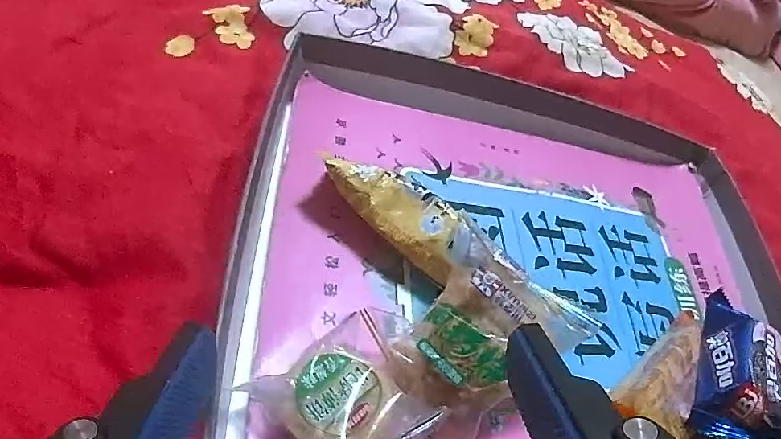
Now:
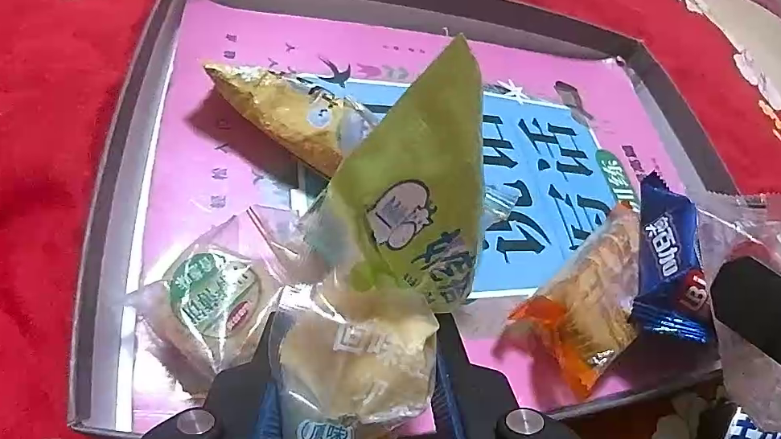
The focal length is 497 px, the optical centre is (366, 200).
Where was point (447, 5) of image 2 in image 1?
[541, 106]
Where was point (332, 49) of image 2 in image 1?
[435, 144]
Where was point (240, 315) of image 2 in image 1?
[360, 415]
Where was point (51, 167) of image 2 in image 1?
[165, 236]
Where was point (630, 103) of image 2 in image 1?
[698, 210]
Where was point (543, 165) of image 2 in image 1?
[618, 272]
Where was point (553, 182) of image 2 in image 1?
[626, 289]
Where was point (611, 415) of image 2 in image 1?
out of view
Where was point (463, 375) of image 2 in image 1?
on the gripper
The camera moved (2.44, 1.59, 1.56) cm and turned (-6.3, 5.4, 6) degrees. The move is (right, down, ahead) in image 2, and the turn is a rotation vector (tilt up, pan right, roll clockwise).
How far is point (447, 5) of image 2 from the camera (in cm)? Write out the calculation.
Same point in image 1: (541, 106)
Lens distortion: too large to triangulate
Estimated depth ≈ 27.1 cm
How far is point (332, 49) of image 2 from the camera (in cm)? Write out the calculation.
Same point in image 1: (435, 144)
Lens distortion: small
Without the rotation = (435, 144) rotated by (6.3, -5.4, -6) degrees = (379, 84)
Shift in x = 379 - 332 = 47 px
Pixels from centre = 379 - 366 = 13 px
Depth = (focal length × move right - pixels from centre × move ahead) / shift = (497 × 2.44 - 13 × 1.56) / 47 = (1212.68 - 20.28) / 47 = 1192.4 / 47 = 25.4 cm
